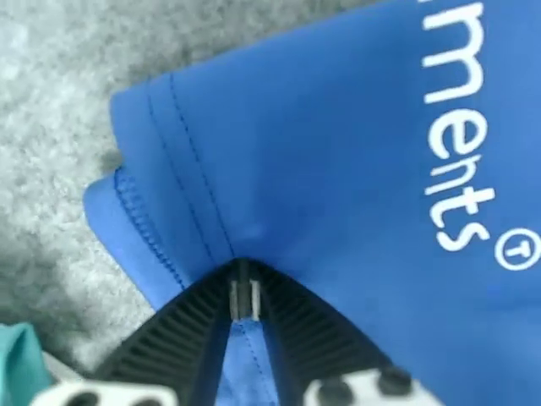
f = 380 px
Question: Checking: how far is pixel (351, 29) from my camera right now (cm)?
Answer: 9.4 cm from the camera.

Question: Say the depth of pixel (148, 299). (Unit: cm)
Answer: Its depth is about 11.5 cm.

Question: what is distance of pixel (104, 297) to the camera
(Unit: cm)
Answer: About 12.7 cm.

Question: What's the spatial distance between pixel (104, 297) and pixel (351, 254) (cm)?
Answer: ~8.2 cm

